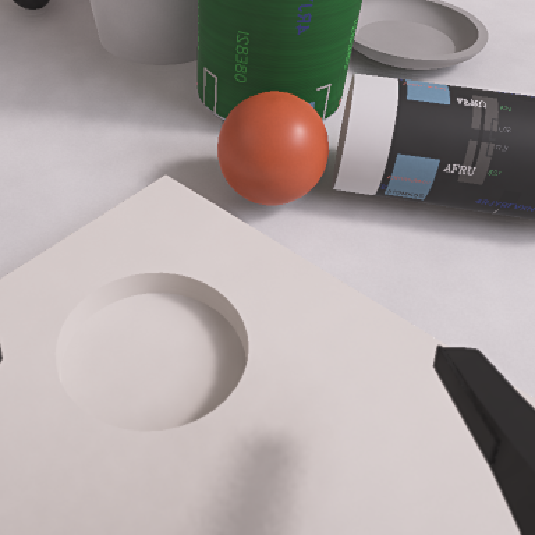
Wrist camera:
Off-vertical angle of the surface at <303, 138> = 42°
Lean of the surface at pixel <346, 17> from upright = 1°
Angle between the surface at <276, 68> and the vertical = 0°
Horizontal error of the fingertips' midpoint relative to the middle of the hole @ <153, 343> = 3 cm
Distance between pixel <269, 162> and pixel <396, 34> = 17 cm
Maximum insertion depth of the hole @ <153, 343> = 1 cm
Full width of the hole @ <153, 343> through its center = 5 cm
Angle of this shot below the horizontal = 46°
